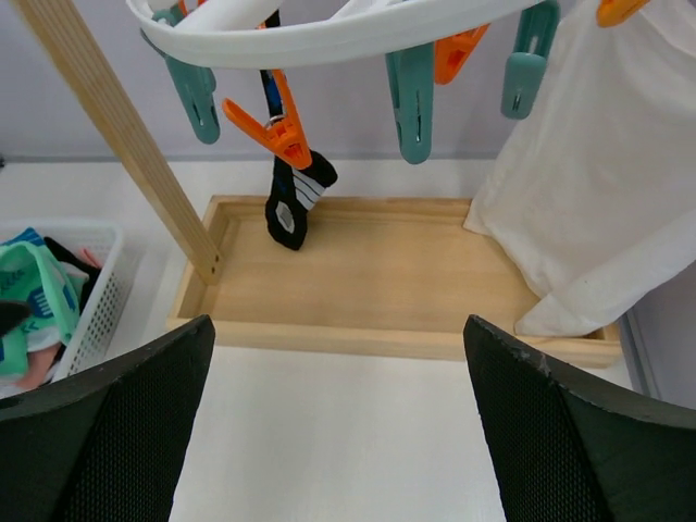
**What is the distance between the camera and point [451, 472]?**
roughly 48.0 centimetres

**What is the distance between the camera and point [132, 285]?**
roughly 66.9 centimetres

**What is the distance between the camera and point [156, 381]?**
roughly 10.3 centimetres

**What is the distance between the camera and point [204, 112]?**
roughly 26.0 centimetres

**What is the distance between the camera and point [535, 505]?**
roughly 9.5 centimetres

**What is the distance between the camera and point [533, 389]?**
roughly 9.6 centimetres

